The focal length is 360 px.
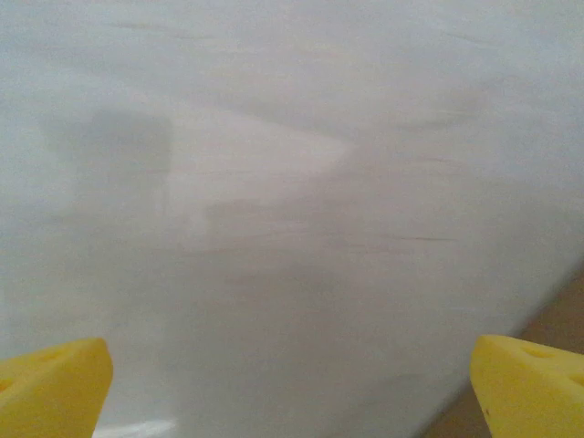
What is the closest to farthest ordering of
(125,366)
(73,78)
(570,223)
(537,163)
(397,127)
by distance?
(73,78), (125,366), (397,127), (537,163), (570,223)

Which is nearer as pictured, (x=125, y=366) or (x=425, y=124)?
(x=125, y=366)

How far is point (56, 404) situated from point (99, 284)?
4.5cm

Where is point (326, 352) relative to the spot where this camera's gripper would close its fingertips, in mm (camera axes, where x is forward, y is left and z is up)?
(61, -16, -22)

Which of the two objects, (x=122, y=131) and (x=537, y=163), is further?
(x=537, y=163)

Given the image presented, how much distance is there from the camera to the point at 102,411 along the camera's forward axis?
0.394 feet

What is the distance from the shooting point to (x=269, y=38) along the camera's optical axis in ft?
0.393

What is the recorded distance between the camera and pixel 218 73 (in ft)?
0.378

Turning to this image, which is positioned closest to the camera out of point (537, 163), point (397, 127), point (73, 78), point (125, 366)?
point (73, 78)

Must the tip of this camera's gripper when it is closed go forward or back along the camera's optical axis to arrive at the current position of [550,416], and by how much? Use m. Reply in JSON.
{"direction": "back", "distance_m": 0.026}

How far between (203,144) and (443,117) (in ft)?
0.346

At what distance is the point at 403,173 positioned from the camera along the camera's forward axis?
0.153 m

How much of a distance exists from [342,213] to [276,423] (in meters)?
0.093

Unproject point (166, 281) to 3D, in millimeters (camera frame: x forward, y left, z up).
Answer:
(121, 41, -21)

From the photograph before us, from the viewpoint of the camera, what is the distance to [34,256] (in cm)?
10.4

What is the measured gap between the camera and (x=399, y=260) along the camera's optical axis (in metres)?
0.161

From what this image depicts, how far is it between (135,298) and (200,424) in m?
0.058

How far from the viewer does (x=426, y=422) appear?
190 mm

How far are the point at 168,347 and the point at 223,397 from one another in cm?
3.2

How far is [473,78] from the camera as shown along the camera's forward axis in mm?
159

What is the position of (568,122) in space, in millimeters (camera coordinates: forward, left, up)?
(193, -153, 53)

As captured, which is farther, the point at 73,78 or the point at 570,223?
the point at 570,223

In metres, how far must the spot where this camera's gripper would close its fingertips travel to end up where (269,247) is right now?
0.049

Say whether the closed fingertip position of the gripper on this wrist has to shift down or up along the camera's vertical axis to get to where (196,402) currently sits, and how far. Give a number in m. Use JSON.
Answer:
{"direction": "down", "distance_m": 0.033}

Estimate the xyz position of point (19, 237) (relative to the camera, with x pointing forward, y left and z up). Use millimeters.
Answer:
(102, 77, -5)

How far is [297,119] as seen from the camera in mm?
129

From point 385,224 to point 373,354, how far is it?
6.1 cm
